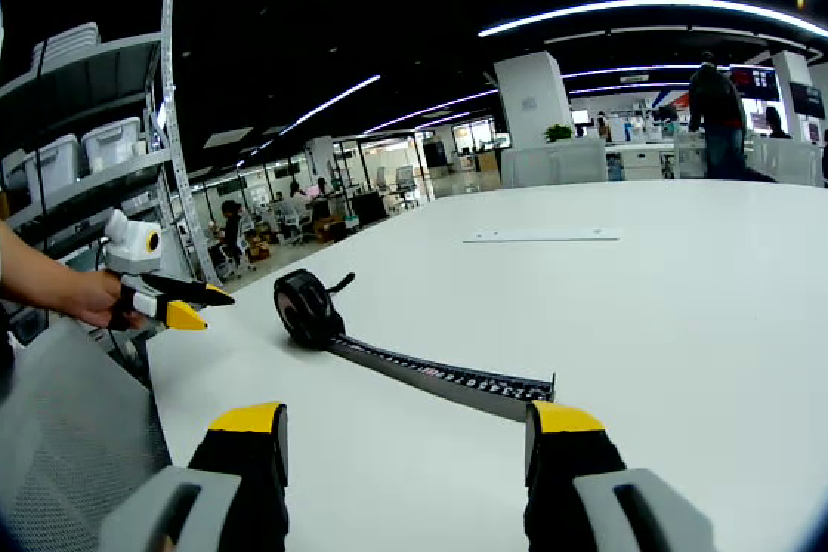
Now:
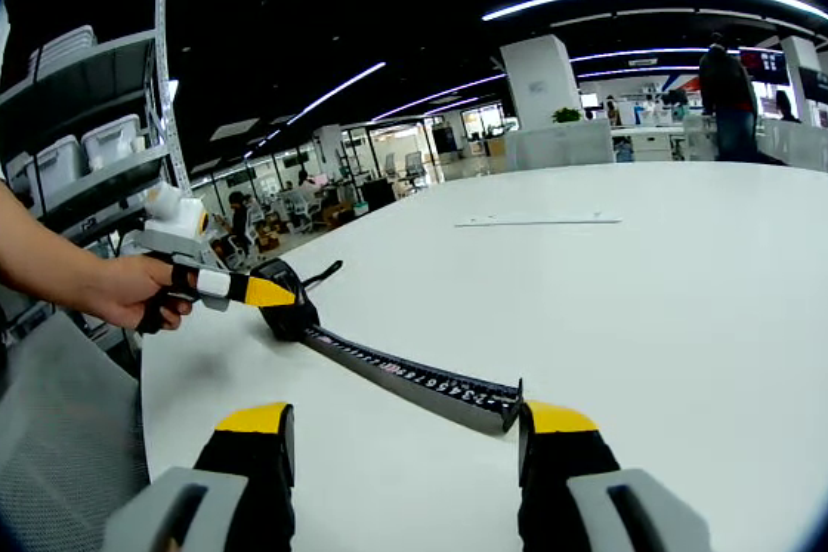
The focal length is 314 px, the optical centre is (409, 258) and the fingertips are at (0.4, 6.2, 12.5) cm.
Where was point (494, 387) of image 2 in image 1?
[529, 383]
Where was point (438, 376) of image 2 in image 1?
[476, 377]
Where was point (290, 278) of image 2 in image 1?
[319, 290]
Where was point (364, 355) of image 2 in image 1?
[400, 362]
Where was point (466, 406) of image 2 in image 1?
[506, 400]
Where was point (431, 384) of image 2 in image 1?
[470, 383]
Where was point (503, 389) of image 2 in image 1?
[538, 384]
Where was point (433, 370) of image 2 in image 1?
[471, 372]
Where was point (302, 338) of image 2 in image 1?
[328, 346]
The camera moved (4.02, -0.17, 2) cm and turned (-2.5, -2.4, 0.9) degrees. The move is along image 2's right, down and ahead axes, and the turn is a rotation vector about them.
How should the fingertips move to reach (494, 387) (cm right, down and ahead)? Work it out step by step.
Same point in image 1: (529, 383)
Lens distortion: too large to triangulate
Depth ≈ 17.1 cm
Right of the camera ≈ 5.1 cm
Down from the camera ≈ 7.7 cm
Offset = (right, down, depth) − fingertips = (5.1, 7.7, 17.1) − (0.4, 6.2, 12.5) = (4.7, 1.5, 4.6) cm
If I closed now, would that point be between the fingertips? no
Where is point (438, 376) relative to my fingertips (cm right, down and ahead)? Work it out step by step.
Same point in image 1: (476, 377)
Lens distortion: too large to triangulate
Depth ≈ 19.9 cm
Right of the camera ≈ 2.0 cm
Down from the camera ≈ 7.9 cm
Offset = (right, down, depth) − fingertips = (2.0, 7.9, 19.9) − (0.4, 6.2, 12.5) = (1.6, 1.7, 7.4) cm
If I closed now, would that point be between the fingertips? no
